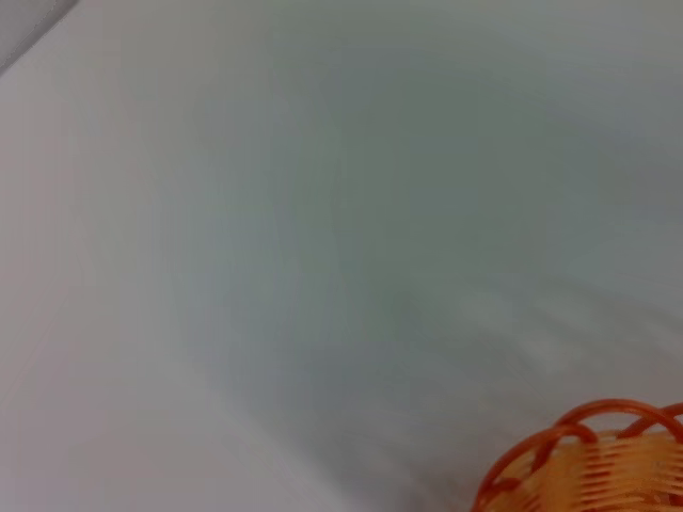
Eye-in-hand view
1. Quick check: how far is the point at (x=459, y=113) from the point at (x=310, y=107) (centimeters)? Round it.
6 centimeters.
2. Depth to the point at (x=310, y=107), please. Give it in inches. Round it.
11 inches.
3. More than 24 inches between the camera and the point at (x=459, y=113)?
No.
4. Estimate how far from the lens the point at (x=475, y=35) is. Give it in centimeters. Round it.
28 centimeters.
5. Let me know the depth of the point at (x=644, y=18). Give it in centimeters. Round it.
28 centimeters.
